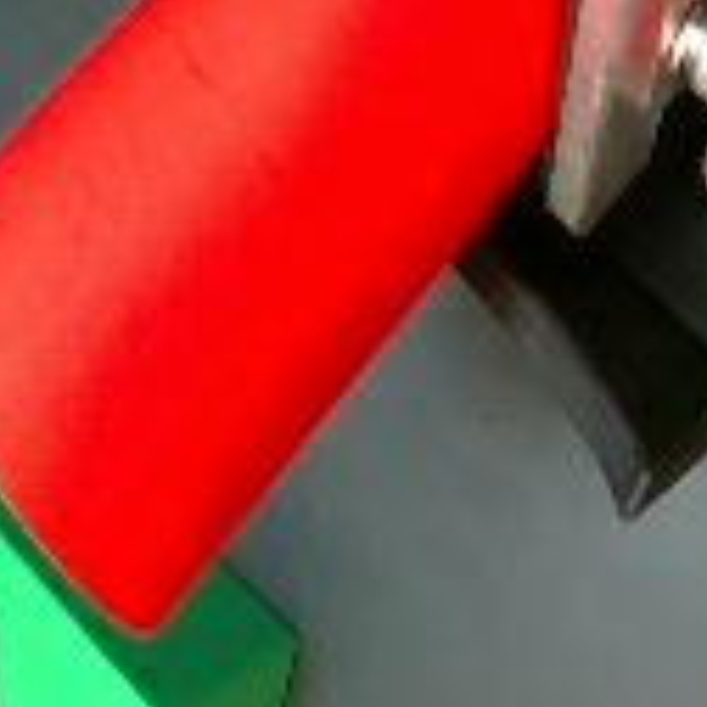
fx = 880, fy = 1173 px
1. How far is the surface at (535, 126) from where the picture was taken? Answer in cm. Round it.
12cm.
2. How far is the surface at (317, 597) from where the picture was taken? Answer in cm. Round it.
24cm.
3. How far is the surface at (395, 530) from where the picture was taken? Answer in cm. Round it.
23cm.
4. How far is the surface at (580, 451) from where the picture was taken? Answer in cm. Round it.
20cm.
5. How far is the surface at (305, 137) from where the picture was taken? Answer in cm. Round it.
10cm.
